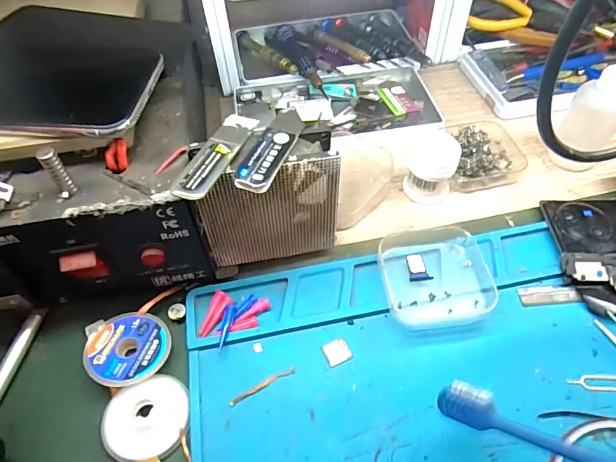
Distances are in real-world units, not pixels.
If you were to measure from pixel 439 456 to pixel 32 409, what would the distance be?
22.1 centimetres

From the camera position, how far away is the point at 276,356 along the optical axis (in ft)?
0.79

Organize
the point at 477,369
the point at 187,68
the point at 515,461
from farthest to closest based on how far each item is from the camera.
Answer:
the point at 187,68, the point at 477,369, the point at 515,461

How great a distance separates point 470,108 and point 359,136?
136 mm

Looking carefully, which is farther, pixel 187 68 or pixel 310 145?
pixel 187 68

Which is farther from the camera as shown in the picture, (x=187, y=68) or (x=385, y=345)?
(x=187, y=68)

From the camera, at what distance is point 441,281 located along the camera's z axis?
0.861 ft

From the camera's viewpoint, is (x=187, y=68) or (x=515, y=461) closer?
(x=515, y=461)

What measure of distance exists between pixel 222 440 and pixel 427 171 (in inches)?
8.49

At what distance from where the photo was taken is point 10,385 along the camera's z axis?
0.777 ft

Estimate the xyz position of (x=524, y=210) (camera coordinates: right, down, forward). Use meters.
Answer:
(0.157, -0.015, 0.301)

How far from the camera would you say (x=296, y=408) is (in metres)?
0.22

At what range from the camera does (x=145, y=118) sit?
0.25 meters

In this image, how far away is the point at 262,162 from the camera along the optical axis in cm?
21.0

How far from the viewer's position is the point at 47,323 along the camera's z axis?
0.857ft

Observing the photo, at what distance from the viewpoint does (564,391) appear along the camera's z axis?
0.22 metres

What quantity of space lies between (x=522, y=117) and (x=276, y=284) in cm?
26.3

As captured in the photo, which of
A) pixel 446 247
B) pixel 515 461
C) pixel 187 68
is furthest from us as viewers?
pixel 187 68

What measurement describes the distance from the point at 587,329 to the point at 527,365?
0.05 metres

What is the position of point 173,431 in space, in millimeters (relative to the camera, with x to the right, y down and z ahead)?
(-71, 105, 217)

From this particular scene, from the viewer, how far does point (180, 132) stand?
0.24 metres

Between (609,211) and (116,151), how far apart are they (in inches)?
12.53

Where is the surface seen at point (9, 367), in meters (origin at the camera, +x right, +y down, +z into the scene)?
(-0.172, 0.079, 0.239)
